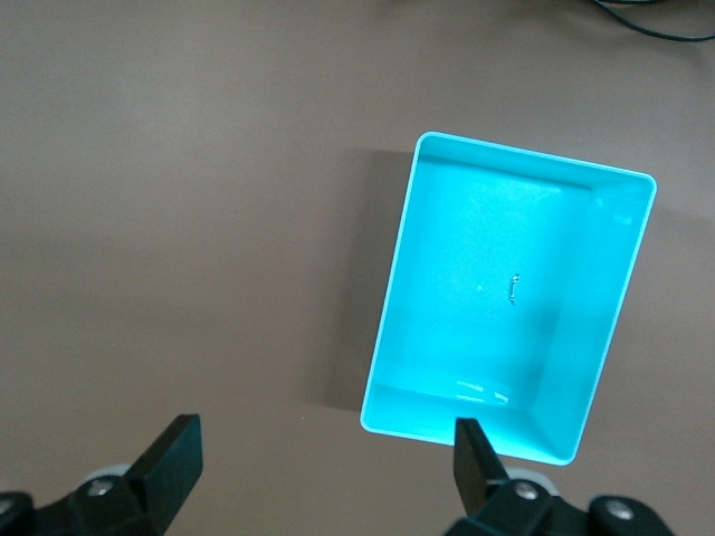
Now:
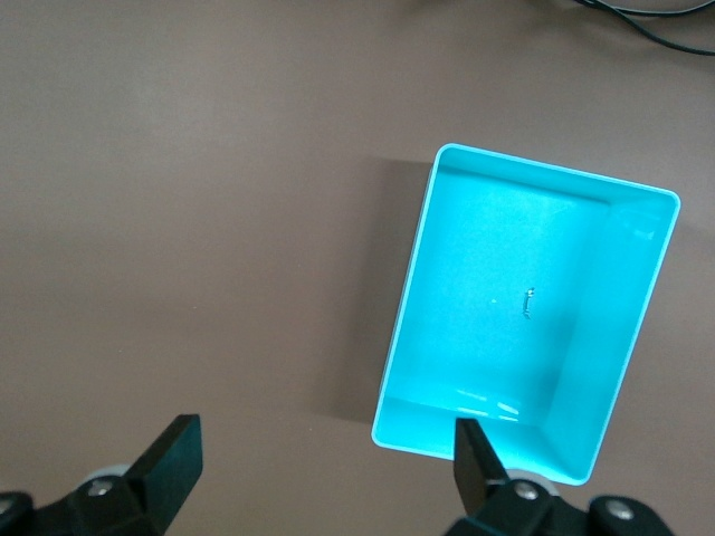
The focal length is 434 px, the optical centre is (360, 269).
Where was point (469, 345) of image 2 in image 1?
[456, 332]
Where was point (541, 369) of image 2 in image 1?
[527, 354]
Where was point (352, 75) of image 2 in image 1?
[334, 67]
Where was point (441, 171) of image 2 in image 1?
[423, 160]
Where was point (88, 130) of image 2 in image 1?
[74, 126]
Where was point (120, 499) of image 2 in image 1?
on the gripper
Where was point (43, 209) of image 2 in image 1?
[31, 206]
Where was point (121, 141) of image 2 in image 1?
[107, 136]
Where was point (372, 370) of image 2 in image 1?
[361, 358]
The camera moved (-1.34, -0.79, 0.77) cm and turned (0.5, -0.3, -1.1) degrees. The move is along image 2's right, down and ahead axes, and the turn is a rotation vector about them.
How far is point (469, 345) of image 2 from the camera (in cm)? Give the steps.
In image 1: (456, 332)
Lens distortion: small
With the camera's turn undone = (456, 332) rotated by (-0.5, 0.3, 1.1) degrees = (457, 338)
Shift in x = 457 - 469 = -12 px
Pixels from centre = 457 - 360 = 97 px
Depth = (focal length * move right - pixels from centre * move ahead) / shift = (434 * (-1.34) - 97 * 0.77) / (-12) = (-581.56 - 74.69) / (-12) = -656.25 / (-12) = 54.7 cm
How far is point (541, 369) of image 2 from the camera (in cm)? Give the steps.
In image 1: (527, 354)
Lens distortion: small
With the camera's turn undone = (527, 354) rotated by (-0.5, 0.3, 1.1) degrees = (528, 361)
Shift in x = 528 - 541 = -13 px
Pixels from centre = 528 - 360 = 168 px
Depth = (focal length * move right - pixels from centre * move ahead) / shift = (434 * (-1.34) - 168 * 0.77) / (-13) = (-581.56 - 129.36) / (-13) = -710.92 / (-13) = 54.7 cm
